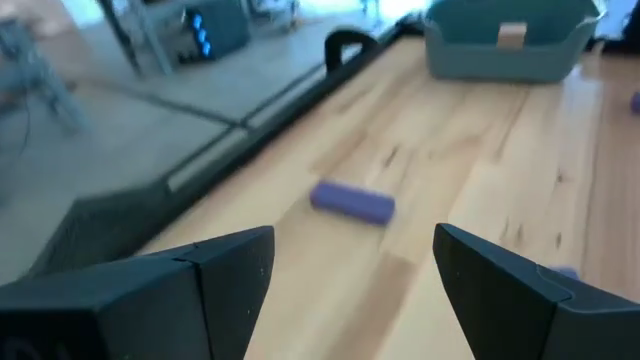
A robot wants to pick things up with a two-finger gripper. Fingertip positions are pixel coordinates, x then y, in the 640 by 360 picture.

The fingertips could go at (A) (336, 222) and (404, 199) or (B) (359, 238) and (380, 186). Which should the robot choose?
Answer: B

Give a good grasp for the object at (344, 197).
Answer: [[329, 231], [369, 182]]

